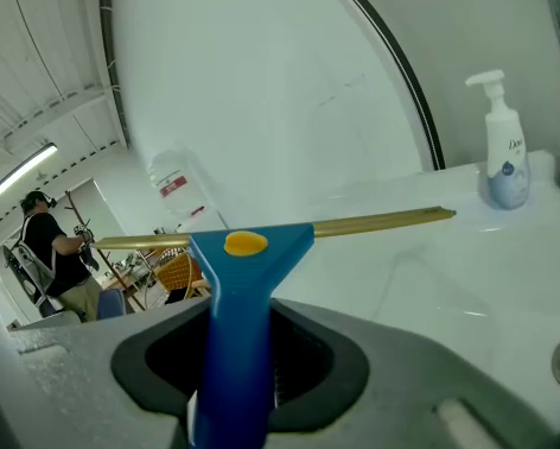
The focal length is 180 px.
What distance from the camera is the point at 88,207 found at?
2.35 meters

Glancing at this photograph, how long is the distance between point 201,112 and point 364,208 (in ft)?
2.27

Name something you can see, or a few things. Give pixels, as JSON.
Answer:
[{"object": "person", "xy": [46, 236]}, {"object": "blue handle", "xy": [236, 314]}]

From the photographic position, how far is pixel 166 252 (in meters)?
2.60

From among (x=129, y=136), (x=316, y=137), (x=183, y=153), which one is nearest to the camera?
(x=316, y=137)

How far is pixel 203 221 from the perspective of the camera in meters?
1.05

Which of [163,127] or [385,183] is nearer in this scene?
[385,183]

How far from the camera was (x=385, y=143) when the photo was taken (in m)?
0.30

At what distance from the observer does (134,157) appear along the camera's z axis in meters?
2.74

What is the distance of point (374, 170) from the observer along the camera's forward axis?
34.8 cm

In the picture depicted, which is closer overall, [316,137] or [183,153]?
[316,137]

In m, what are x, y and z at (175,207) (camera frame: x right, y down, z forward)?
(-0.666, -0.106, 1.014)

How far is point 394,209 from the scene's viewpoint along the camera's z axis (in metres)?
0.36

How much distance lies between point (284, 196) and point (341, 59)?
1.351ft

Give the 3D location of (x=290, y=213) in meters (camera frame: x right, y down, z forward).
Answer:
(0.036, -0.039, 0.626)

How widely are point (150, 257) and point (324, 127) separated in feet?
12.99

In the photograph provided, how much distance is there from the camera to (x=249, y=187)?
0.70 metres

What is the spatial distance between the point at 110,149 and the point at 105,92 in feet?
6.26
